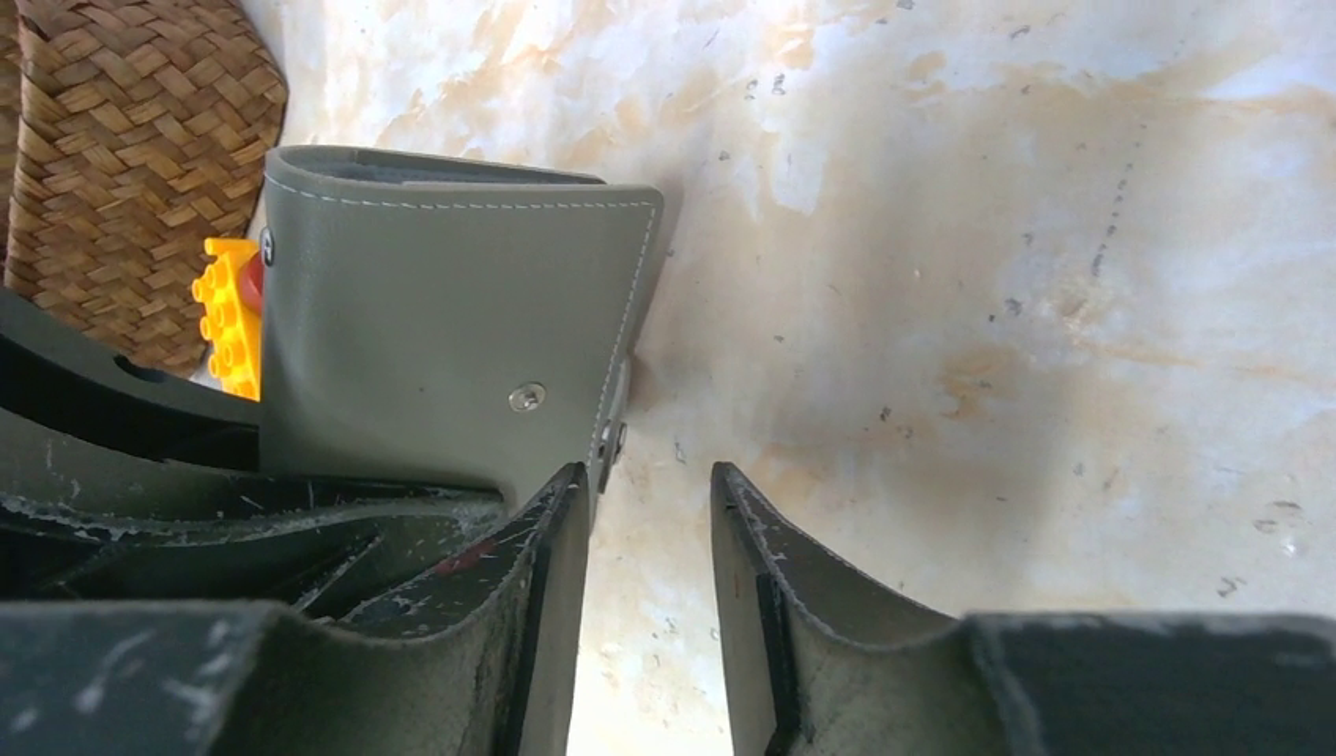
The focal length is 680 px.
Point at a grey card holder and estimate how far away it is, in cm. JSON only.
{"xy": [457, 274], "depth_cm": 12.9}
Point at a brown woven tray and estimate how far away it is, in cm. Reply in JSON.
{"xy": [150, 93], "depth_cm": 24.3}
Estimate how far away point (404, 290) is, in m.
0.125
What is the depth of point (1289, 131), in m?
0.098
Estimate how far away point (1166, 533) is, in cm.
11.1
